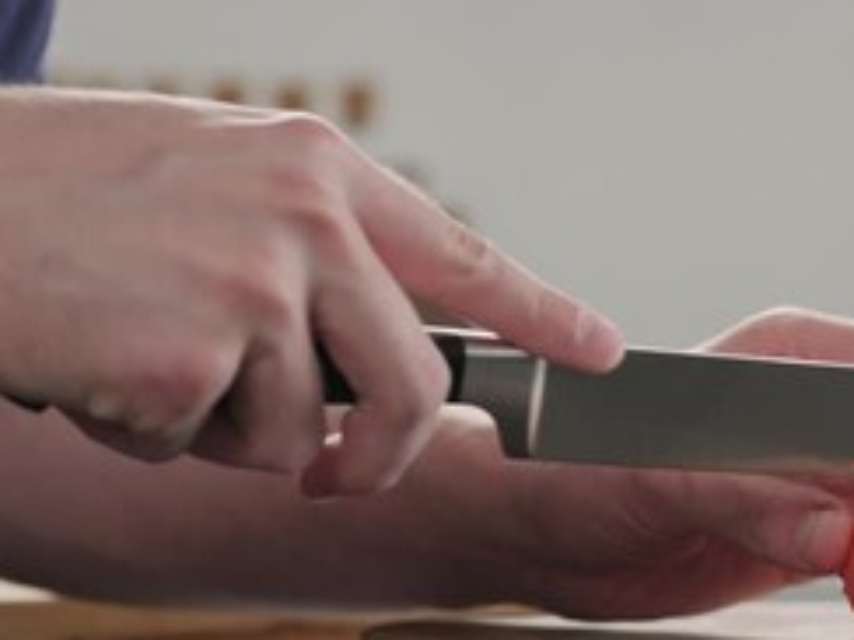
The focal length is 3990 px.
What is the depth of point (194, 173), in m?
0.91
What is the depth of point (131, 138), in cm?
91.1
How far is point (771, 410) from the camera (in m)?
1.00
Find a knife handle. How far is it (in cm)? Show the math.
Pixel: (474, 382)
Edges: (5, 396), (537, 382)
Size in the image = √((537 - 5)² + (396 - 382)²) = 532 px
Physical size ≈ 13.0 cm
Distance from the camera = focal length × physical size / size in the image = 3990 × 13.0 / 532 = 97.5 cm
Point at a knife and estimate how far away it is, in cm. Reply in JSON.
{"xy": [754, 414], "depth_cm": 100.4}
